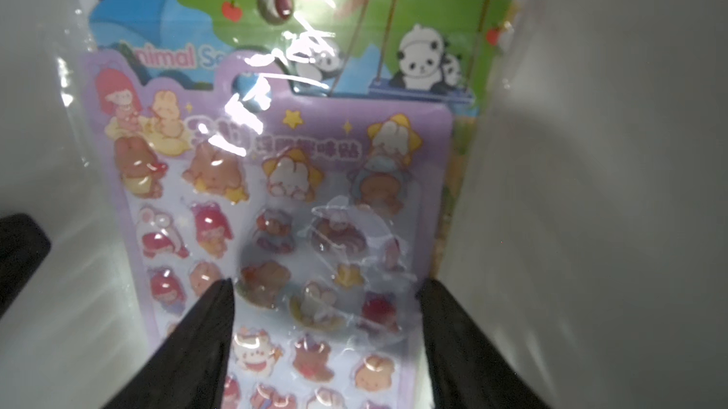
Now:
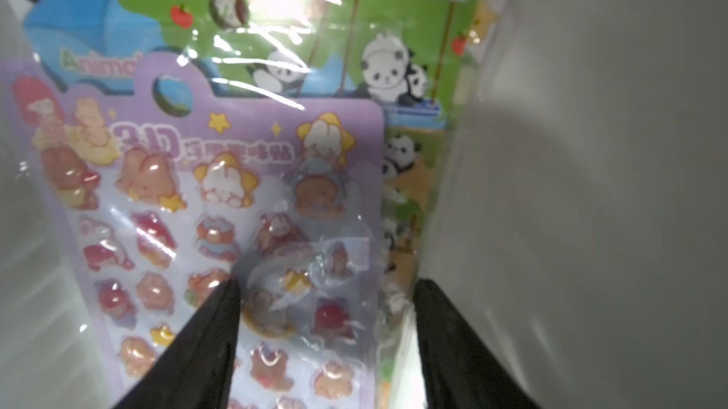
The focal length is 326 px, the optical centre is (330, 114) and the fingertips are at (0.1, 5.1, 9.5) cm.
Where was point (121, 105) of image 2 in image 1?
[199, 99]
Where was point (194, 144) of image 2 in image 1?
[265, 139]
